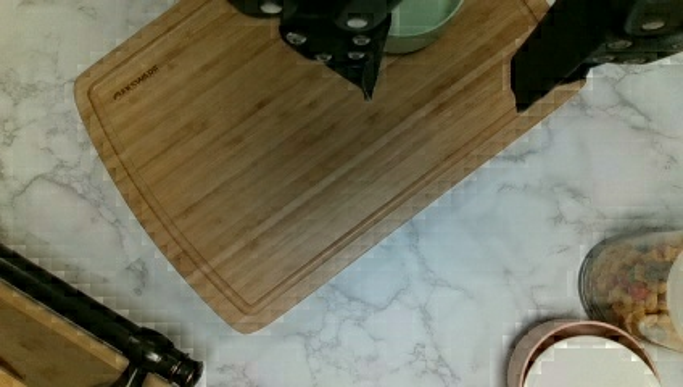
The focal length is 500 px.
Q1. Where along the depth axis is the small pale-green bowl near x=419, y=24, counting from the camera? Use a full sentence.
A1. The small pale-green bowl near x=419, y=24 appears at a camera distance of 44.4 cm.

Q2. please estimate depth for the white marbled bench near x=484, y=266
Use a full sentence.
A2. The white marbled bench near x=484, y=266 sits 45.9 cm from the camera.

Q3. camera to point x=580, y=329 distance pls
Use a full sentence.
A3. The camera sees point x=580, y=329 at a depth of 42.1 cm.

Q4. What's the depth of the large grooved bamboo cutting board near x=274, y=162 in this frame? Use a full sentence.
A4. Along the camera's viewing axis, the large grooved bamboo cutting board near x=274, y=162 is 45.9 cm out.

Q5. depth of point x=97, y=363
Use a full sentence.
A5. Point x=97, y=363 sits 42.3 cm from the camera.

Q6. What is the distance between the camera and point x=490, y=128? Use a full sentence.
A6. Point x=490, y=128 appears at a camera distance of 46.3 cm.

